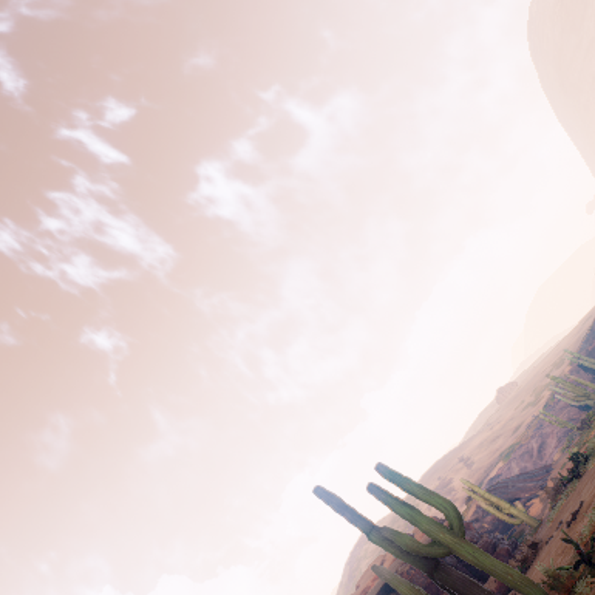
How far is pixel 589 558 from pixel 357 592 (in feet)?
58.6

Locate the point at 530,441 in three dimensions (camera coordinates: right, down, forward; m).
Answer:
(26.30, 17.17, 59.15)

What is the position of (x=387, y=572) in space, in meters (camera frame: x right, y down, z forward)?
(1.28, 4.05, 6.91)

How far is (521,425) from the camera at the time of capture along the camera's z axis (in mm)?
68014

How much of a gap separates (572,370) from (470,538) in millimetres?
52853

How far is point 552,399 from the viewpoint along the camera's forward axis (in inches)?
2494

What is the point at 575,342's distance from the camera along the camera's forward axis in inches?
3126

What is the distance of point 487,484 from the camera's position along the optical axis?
6101cm

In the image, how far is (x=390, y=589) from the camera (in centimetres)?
1798

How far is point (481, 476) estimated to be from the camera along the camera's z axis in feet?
215

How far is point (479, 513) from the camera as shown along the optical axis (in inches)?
1319

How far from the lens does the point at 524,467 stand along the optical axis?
2271 inches

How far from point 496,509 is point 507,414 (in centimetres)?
6523

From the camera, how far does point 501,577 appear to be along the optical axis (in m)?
6.88

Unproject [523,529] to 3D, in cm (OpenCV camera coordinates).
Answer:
(1282, 1364, 2885)
